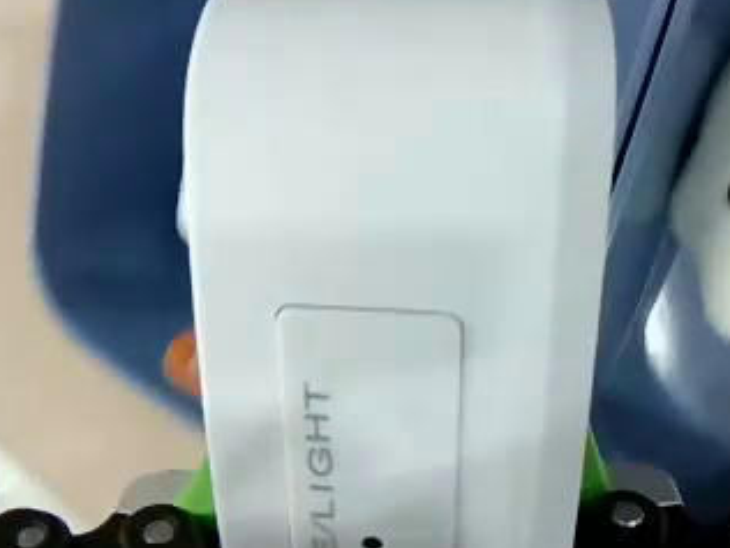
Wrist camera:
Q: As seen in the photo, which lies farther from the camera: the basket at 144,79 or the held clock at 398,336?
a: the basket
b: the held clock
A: a
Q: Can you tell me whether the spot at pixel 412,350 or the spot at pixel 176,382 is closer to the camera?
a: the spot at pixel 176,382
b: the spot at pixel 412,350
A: b
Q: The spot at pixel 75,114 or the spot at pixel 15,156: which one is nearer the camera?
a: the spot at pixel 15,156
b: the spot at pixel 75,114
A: b
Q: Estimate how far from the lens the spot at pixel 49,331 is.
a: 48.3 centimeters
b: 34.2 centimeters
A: a
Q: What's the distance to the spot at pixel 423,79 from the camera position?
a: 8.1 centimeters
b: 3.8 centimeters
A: a
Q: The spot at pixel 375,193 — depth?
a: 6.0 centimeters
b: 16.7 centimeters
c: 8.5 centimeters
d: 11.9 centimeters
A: c
